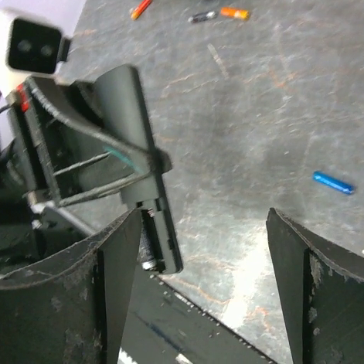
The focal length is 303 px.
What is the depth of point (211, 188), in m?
0.399
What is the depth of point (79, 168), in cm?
22.4
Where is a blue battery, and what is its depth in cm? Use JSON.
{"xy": [334, 182], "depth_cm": 31.7}
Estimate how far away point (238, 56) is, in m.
0.413
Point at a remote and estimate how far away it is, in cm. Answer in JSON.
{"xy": [151, 217], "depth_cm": 21.4}
